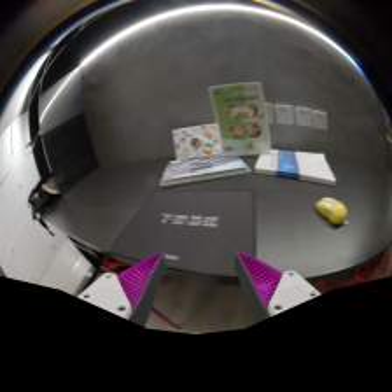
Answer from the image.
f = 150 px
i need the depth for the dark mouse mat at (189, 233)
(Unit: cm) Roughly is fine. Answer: Roughly 31 cm
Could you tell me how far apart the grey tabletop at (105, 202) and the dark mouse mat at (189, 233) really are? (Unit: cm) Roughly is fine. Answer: Roughly 36 cm
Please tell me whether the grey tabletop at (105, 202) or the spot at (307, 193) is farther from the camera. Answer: The grey tabletop at (105, 202)
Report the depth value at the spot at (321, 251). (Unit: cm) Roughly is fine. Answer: Roughly 20 cm
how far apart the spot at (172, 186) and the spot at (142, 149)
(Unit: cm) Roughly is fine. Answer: Roughly 45 cm
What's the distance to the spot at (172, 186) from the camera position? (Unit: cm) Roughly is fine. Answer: Roughly 50 cm
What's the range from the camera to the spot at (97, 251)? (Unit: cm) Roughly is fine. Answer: Roughly 31 cm
